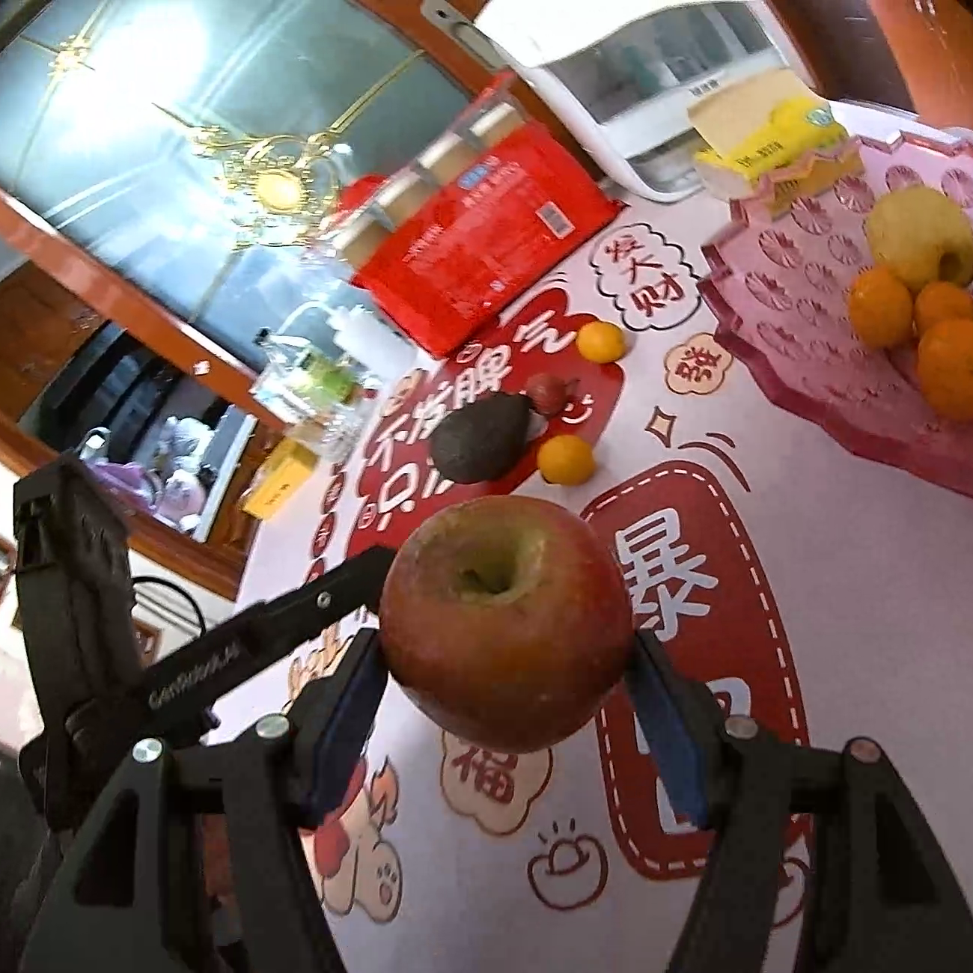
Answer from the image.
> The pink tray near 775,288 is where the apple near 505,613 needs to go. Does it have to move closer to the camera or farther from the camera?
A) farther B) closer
A)
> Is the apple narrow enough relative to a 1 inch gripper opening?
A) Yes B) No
B)
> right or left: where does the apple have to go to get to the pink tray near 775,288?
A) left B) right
B)
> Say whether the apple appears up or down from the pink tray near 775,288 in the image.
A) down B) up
A)
